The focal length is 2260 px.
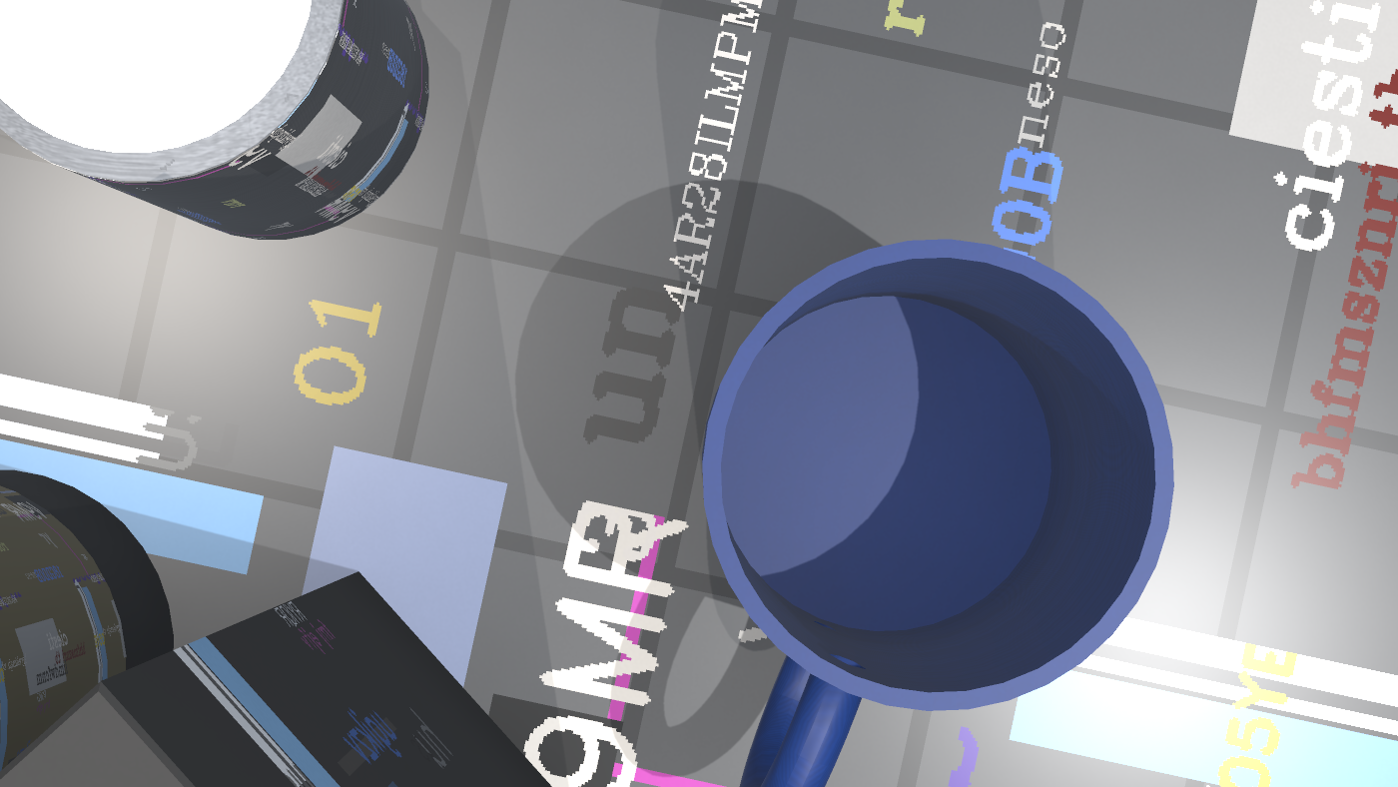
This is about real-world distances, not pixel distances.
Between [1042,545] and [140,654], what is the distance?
0.182 metres

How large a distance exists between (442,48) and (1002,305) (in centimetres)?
13.8

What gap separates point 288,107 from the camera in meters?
0.360

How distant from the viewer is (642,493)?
47.8 centimetres

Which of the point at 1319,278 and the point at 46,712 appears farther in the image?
the point at 1319,278

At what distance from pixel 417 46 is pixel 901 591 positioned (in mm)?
151

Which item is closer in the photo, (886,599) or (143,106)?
(143,106)

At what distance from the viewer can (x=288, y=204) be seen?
0.424 metres

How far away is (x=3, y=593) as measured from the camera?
37.8 centimetres

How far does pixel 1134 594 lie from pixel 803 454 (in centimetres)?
12.1

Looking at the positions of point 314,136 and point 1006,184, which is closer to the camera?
point 314,136

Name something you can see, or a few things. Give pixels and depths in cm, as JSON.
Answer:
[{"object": "mug", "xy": [931, 488], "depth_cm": 47.4}]

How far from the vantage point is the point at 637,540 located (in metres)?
0.478

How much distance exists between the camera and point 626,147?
47.9 centimetres

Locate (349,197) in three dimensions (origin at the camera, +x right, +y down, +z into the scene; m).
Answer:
(-0.070, -0.039, 0.451)

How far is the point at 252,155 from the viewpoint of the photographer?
14.43 inches

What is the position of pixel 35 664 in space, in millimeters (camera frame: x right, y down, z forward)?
(-112, 46, 380)

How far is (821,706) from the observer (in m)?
0.380
